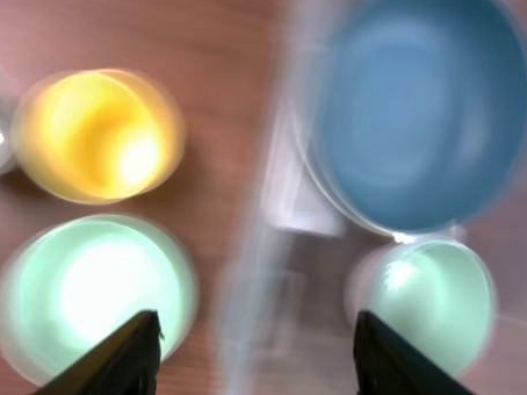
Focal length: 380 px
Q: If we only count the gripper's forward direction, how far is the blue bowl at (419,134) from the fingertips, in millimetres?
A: 290 mm
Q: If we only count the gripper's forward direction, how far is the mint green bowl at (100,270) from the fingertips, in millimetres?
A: 174 mm
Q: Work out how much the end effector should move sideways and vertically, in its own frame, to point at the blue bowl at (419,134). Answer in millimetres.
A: right: 158 mm, then down: 37 mm
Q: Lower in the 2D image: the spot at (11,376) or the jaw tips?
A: the spot at (11,376)
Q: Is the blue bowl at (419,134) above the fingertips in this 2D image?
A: yes
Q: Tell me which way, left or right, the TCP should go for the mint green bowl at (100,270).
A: left
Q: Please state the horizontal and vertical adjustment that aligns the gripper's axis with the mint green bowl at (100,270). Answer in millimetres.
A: left: 128 mm, then down: 115 mm
